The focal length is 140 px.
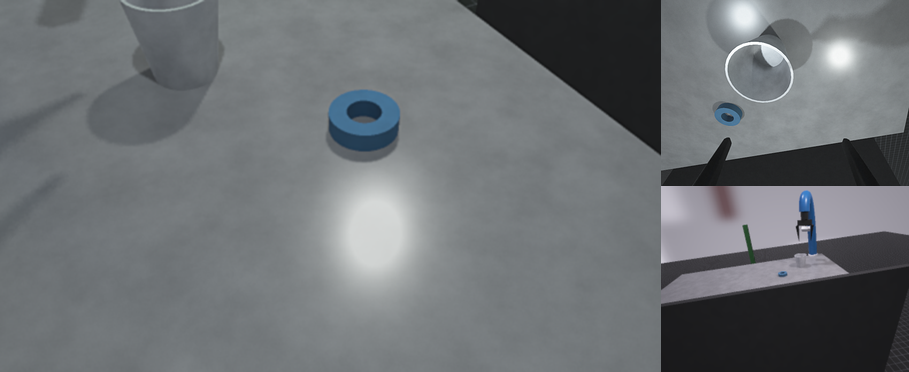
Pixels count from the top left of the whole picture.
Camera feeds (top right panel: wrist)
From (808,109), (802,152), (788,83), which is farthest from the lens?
(802,152)

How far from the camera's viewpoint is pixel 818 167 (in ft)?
2.204

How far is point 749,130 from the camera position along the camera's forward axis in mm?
404

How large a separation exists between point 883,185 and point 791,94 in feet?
1.833

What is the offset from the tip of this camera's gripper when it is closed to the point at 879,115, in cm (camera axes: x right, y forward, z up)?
(23.6, 24.6, -2.2)

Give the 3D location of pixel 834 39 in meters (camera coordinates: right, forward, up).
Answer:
(0.088, 0.245, 0.095)

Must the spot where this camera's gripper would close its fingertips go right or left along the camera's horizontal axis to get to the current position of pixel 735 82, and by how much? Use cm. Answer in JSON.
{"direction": "left", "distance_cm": 7.4}

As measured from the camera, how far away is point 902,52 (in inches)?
9.97

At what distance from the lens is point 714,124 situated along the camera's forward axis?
39.6cm

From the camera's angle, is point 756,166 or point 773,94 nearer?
point 773,94

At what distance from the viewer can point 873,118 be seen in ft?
1.161

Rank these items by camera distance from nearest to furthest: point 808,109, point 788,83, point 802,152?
1. point 788,83
2. point 808,109
3. point 802,152

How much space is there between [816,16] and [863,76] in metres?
0.154

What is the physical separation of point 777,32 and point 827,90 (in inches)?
6.36

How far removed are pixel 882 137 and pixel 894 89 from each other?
1.668m

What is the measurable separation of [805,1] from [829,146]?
70.5cm

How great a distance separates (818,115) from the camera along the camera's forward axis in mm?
356

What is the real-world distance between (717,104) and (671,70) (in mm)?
118

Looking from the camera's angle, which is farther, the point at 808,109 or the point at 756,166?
the point at 756,166

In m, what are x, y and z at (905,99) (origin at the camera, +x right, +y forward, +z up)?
(0.274, 0.315, -0.015)

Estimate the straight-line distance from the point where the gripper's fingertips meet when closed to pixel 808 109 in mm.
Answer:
253

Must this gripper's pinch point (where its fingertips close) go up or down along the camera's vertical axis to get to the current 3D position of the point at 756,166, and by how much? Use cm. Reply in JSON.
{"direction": "down", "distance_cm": 38.5}

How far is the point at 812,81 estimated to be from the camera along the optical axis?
0.978 feet

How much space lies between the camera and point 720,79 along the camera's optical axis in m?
0.306

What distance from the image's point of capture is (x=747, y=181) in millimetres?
740

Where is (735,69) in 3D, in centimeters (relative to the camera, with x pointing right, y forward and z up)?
(-7.4, 20.4, 3.4)
